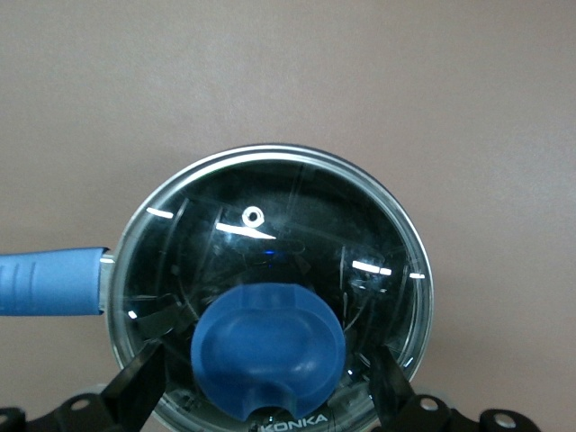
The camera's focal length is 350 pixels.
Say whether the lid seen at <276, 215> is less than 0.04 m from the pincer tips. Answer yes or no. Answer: No
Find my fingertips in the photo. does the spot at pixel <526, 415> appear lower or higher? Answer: Lower
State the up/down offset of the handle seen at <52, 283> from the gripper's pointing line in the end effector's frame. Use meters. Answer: 0.030 m up
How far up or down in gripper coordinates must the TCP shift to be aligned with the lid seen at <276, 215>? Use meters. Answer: 0.064 m up
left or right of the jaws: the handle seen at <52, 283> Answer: Left
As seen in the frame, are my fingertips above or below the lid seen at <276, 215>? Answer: Below
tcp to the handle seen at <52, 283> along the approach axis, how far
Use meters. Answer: 0.011 m
